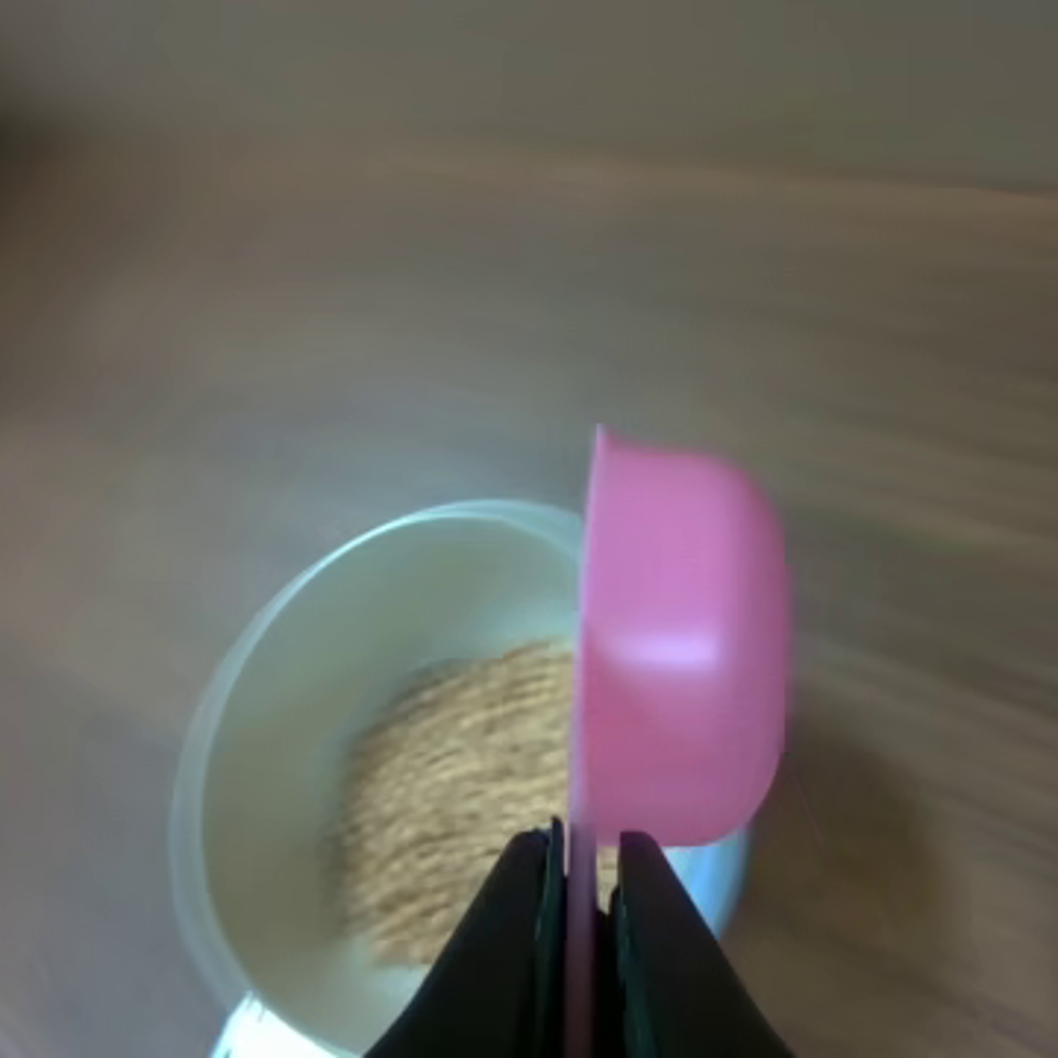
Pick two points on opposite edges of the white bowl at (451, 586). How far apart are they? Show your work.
Real span ≈ 16.1 cm
Edges: (242, 999), (458, 504)
Apparent span = √((458 - 242)² + (999 - 504)²) = 540 px
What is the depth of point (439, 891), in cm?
32.0
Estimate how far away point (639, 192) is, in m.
0.512
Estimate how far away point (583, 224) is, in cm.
51.4
